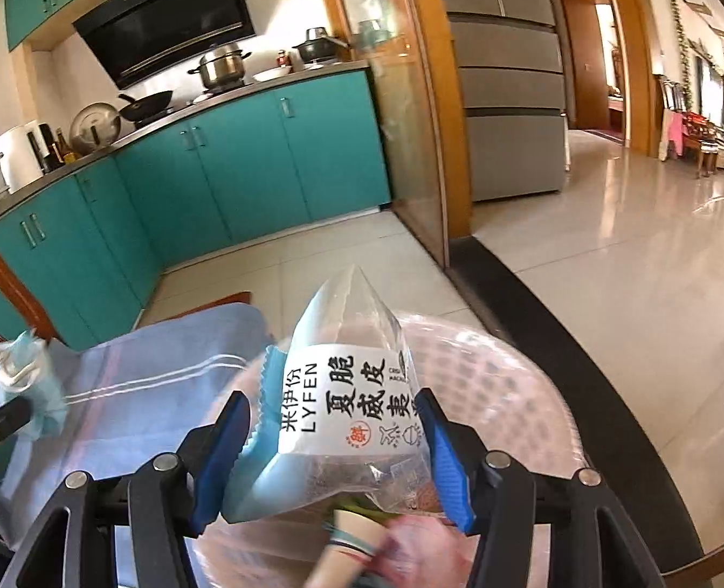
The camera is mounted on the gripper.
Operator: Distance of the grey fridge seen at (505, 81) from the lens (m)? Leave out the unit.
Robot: 1.26
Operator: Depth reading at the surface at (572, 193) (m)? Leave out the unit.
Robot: 1.70
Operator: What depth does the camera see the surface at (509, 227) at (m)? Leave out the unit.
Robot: 1.43
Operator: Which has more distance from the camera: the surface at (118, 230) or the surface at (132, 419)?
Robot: surface at (118, 230)
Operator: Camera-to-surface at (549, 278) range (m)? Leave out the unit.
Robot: 1.09
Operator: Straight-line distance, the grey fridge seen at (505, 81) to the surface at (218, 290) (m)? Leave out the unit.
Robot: 1.69
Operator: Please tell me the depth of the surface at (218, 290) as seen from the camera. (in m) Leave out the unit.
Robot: 1.38
